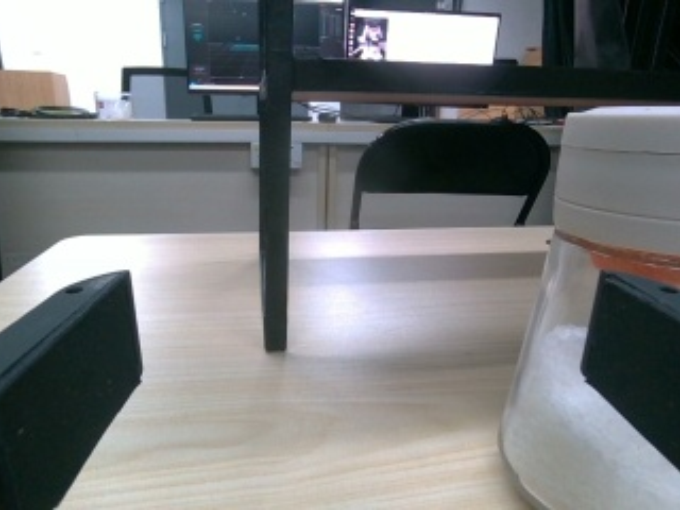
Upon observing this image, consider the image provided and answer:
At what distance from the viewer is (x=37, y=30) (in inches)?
124.78

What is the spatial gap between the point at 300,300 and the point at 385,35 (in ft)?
5.54

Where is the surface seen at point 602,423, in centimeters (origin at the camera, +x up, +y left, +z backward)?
(-5.2, -8.1, -14.6)

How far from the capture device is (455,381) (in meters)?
0.27

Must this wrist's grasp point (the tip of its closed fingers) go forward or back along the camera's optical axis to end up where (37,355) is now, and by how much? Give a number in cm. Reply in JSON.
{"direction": "back", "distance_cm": 5.3}

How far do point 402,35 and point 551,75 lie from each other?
1703mm

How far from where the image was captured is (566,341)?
0.508ft

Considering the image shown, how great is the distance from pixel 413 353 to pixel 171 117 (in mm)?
2198

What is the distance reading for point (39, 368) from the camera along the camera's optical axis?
2.40 inches

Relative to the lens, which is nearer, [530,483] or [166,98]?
[530,483]

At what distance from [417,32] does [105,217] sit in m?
1.33

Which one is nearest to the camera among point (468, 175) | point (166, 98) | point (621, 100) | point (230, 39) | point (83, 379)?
point (83, 379)

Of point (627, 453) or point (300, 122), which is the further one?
point (300, 122)

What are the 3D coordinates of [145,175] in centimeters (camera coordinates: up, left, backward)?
(25.4, 62.0, -143.7)

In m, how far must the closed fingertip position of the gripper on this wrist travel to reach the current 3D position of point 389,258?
0.37

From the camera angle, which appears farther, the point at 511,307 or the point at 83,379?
the point at 511,307

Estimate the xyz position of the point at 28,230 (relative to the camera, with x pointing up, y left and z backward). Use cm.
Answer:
(7.7, 97.4, -138.6)

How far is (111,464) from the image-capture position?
191mm

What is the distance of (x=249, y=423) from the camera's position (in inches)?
8.76

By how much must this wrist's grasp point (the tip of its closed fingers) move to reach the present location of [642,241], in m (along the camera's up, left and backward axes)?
(0.012, -0.082, -0.021)

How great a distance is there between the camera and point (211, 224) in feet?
5.04

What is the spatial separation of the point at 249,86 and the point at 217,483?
1751 millimetres

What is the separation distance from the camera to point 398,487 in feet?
0.62

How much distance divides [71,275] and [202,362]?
0.21m

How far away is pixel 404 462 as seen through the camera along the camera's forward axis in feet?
0.67

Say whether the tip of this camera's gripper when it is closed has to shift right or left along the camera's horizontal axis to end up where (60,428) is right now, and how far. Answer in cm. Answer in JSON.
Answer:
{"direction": "left", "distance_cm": 4.4}

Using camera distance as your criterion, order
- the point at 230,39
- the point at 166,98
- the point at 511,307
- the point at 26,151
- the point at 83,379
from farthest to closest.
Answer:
the point at 166,98
the point at 230,39
the point at 26,151
the point at 511,307
the point at 83,379
